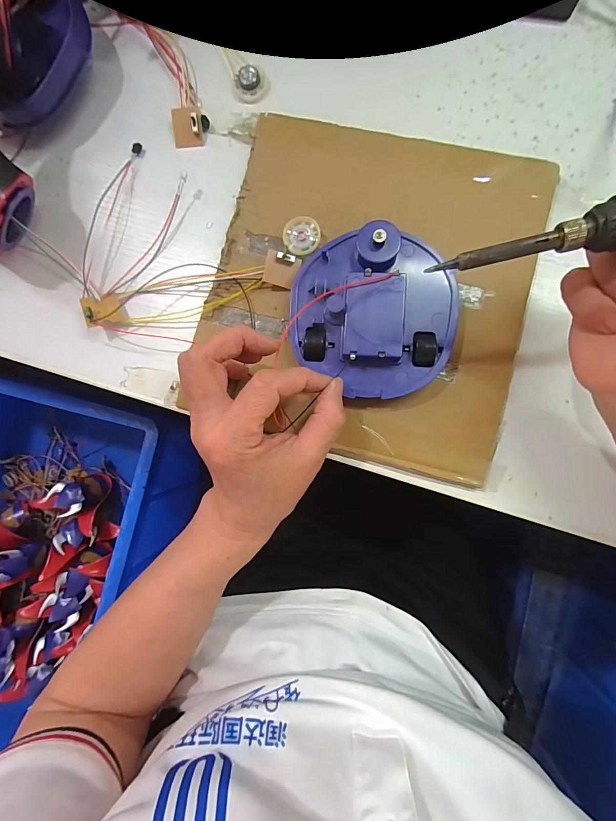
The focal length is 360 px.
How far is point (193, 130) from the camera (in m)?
0.262
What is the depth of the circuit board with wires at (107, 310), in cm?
26.4
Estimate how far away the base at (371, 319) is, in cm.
23.5
